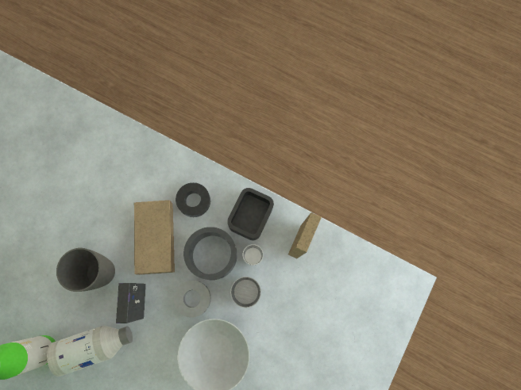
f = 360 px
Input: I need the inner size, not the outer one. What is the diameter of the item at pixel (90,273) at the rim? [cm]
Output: 6.8
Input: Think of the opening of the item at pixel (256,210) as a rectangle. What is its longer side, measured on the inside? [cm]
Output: 7.3
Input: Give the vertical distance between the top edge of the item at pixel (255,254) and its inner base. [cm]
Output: 2.8
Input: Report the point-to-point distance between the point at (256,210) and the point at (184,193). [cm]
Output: 14.5
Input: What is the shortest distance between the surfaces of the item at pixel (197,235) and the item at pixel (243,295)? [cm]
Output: 2.1
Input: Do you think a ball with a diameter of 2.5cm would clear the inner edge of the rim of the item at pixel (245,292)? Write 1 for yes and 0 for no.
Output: 1
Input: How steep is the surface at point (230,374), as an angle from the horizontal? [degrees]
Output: 56
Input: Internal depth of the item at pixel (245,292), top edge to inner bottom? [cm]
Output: 5.5
